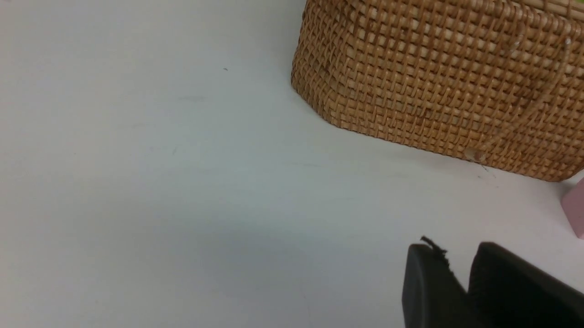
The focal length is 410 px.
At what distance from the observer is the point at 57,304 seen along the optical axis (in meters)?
0.19

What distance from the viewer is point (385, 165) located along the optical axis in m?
0.30

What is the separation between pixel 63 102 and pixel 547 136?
33.2 cm

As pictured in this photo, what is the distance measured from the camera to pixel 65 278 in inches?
7.69

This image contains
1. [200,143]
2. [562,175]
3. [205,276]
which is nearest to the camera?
[205,276]

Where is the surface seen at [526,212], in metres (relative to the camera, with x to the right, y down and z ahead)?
(0.163, 0.031, 0.292)

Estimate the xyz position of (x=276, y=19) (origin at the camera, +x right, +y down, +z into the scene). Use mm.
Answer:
(-18, -151, 417)

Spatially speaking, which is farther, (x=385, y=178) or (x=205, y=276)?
(x=385, y=178)

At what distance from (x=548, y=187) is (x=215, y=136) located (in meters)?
0.25

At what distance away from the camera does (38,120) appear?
0.26 m

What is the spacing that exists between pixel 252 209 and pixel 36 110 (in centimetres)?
15.4

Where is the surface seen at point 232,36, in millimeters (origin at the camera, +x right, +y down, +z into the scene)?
(-56, -122, 379)

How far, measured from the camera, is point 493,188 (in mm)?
303

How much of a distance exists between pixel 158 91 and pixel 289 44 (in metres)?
0.14

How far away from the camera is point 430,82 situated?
0.28 m

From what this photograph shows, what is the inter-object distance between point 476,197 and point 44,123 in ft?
0.95

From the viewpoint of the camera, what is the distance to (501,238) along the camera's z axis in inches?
10.61

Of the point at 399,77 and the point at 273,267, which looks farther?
the point at 399,77

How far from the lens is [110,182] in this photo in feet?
0.78

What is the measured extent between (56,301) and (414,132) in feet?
0.80

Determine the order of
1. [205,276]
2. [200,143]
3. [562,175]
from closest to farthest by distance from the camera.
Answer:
1. [205,276]
2. [200,143]
3. [562,175]

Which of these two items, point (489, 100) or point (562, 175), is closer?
point (489, 100)

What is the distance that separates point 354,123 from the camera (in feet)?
1.01
